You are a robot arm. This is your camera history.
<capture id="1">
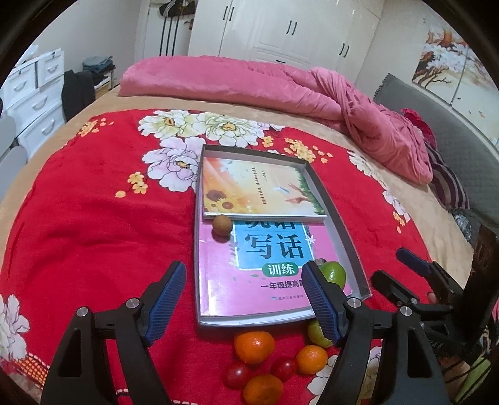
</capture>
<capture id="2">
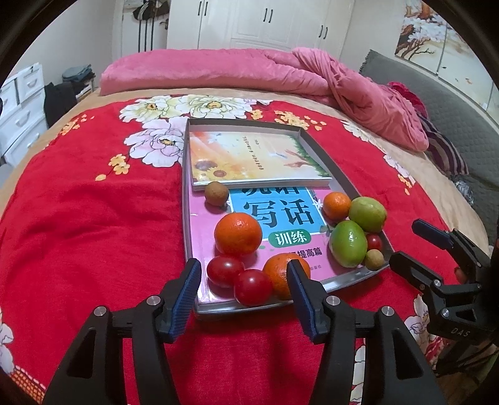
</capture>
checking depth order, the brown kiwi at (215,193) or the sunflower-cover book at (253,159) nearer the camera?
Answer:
the brown kiwi
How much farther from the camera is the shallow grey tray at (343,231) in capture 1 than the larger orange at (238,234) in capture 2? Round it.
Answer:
13 centimetres
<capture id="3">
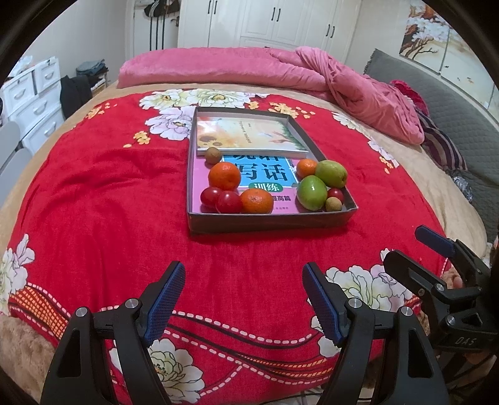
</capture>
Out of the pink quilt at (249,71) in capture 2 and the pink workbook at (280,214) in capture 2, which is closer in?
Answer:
the pink workbook
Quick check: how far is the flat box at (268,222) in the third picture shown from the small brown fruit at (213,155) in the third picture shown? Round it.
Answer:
13 centimetres
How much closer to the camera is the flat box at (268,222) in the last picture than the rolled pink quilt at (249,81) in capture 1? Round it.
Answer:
38 centimetres
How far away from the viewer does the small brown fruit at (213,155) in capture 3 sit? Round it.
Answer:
27 centimetres
